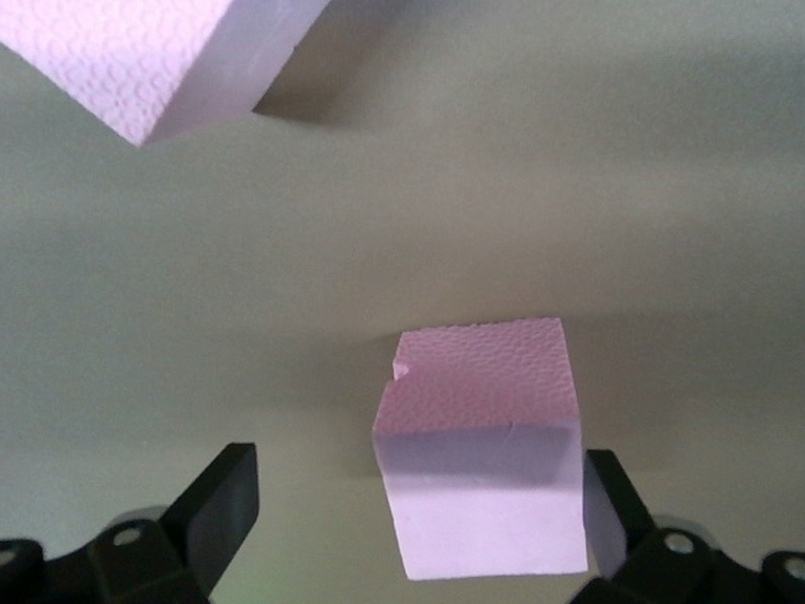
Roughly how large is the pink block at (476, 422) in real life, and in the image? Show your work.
Physical span ≈ 7.9 cm
Edge pixels: (470, 327), (486, 574)
Span in the image = √((486 − 470)² + (574 − 327)²) = 248 px
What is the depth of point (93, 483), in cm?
25.5
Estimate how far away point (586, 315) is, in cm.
20.3
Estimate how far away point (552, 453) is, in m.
0.15
